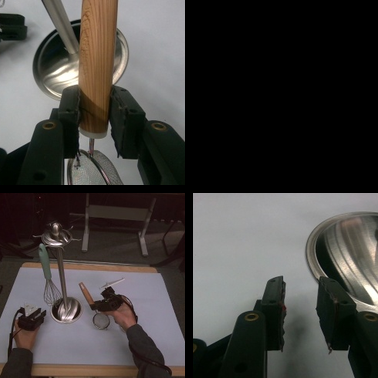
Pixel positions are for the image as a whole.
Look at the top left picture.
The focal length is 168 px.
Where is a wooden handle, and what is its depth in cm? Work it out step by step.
Position in the image: (97, 54)
Edge pixels: (78, 67), (112, 69)
Apparent size = sqrt((112 - 78)**2 + (69 - 67)**2) = 34 px
Real size ~ 2.0 cm
Distance = focal length * real size / apparent size = 168 * 2.0 / 34 = 9.9 cm
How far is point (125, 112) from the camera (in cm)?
7.7
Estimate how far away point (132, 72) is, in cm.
22.2
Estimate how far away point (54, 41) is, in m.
0.270
